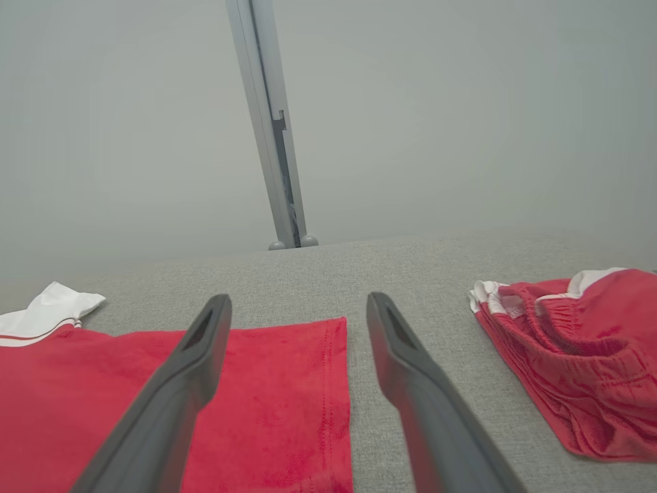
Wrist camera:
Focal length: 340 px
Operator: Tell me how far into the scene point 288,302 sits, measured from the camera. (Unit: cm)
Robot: It's roughly 33.6 centimeters from the lens.
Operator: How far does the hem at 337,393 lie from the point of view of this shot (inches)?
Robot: The camera is 8.9 inches from the hem at 337,393.
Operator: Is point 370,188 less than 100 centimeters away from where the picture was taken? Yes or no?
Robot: Yes
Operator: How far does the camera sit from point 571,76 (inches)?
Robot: Roughly 24.9 inches from the viewpoint.
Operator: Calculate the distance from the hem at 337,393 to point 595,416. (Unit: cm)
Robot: Best guess: 15.1 centimeters.
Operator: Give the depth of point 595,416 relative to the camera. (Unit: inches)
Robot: 7.8 inches from the camera.
